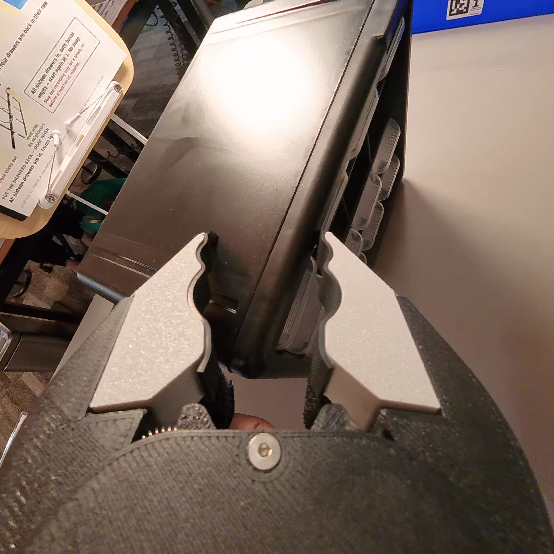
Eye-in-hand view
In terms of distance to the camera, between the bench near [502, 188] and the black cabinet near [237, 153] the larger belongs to the bench.
